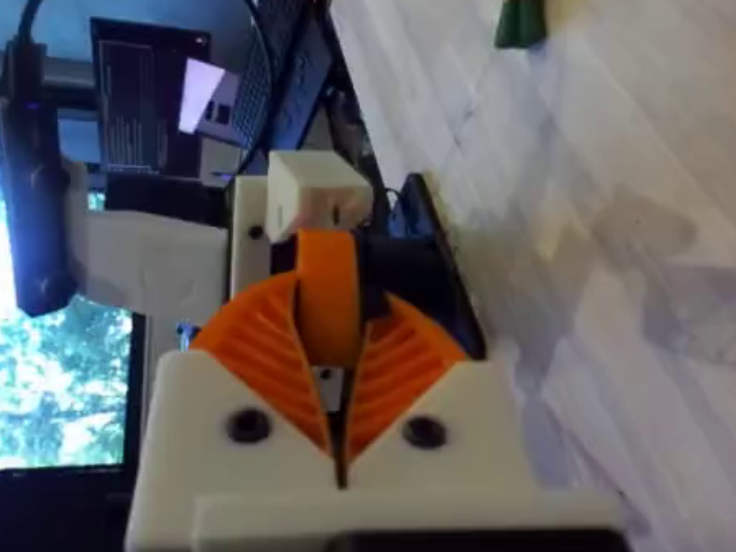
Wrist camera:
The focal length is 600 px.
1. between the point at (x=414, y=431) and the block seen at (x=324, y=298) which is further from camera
The block seen at (x=324, y=298).
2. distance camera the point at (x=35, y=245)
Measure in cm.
31.8 cm.
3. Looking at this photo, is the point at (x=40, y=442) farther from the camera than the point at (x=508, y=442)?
Yes.
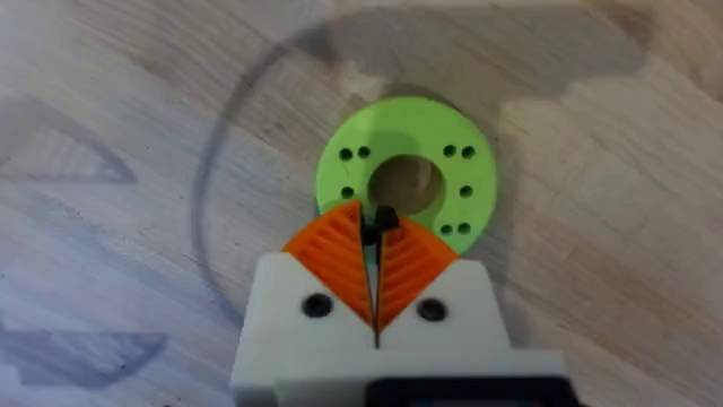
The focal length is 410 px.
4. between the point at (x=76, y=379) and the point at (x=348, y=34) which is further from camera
The point at (x=76, y=379).
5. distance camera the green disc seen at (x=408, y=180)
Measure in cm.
21.4 cm.
